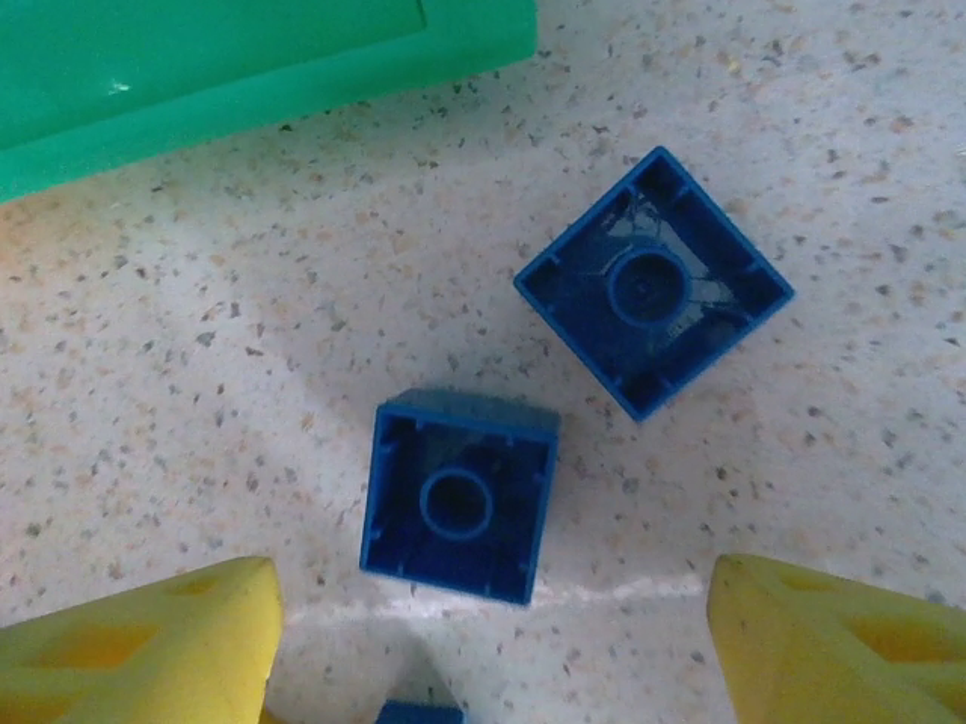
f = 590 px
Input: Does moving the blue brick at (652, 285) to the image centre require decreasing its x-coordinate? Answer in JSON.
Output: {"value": "yes"}
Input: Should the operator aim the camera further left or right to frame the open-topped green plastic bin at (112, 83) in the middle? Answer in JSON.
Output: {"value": "left"}
